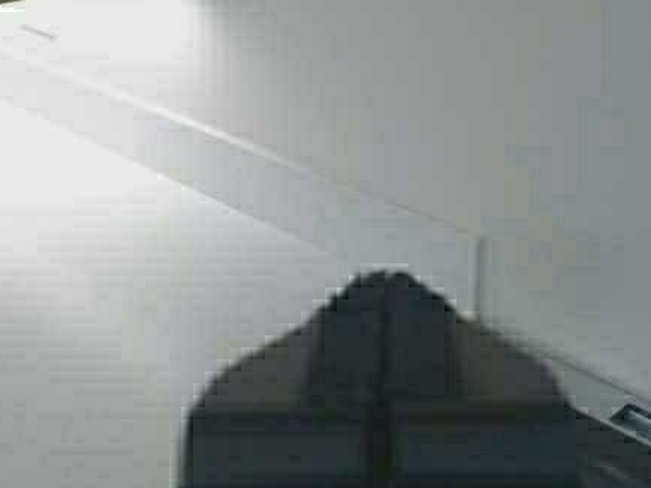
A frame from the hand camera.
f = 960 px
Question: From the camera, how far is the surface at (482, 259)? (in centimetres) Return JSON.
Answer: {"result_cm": 90.2}

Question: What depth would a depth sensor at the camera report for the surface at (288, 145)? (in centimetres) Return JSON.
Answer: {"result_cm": 106.8}

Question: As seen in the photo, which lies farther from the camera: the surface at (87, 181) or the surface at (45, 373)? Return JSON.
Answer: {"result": "surface at (87, 181)"}

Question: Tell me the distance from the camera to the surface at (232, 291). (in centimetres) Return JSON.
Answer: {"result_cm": 103.0}

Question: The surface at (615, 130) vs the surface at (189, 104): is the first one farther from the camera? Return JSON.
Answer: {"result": false}

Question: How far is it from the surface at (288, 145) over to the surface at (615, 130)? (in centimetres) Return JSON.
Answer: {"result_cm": 42.1}

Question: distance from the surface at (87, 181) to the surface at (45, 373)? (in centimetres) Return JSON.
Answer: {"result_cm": 44.4}

